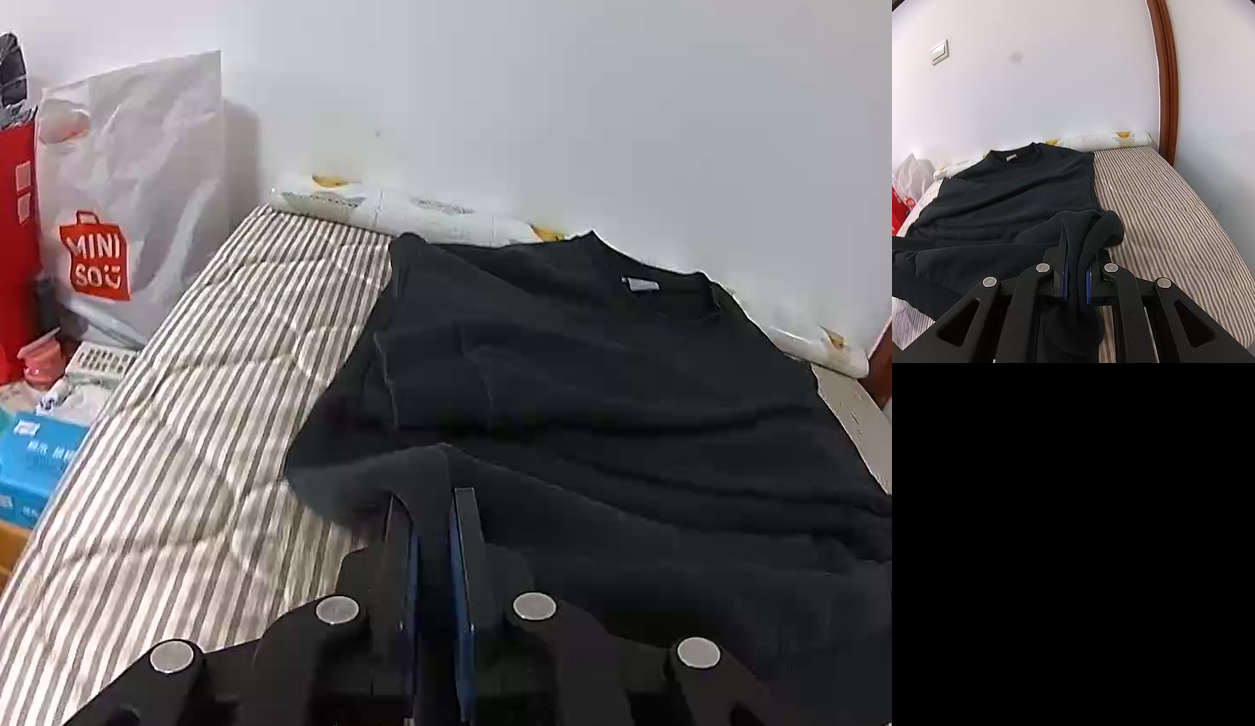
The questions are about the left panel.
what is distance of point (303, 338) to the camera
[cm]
38.2 cm.

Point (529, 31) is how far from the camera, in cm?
47.5 cm.

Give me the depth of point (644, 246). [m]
0.611 m.

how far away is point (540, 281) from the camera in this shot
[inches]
20.1 in.

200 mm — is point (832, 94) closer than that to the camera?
Nope.

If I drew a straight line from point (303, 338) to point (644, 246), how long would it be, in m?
0.433 m.

